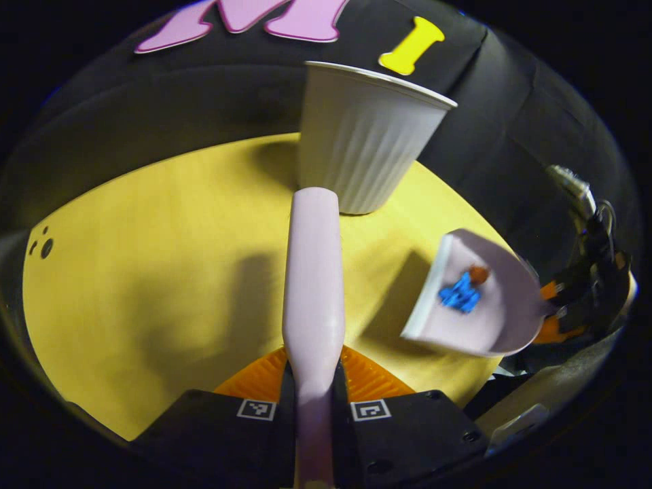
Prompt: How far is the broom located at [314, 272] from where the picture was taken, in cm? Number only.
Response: 12.2

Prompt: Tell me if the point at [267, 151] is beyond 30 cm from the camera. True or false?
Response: true

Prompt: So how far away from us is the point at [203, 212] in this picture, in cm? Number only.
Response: 27.0

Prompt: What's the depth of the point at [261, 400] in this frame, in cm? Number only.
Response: 7.1

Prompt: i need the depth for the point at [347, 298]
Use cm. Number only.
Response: 25.0

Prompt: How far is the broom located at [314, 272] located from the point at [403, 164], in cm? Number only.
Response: 22.2

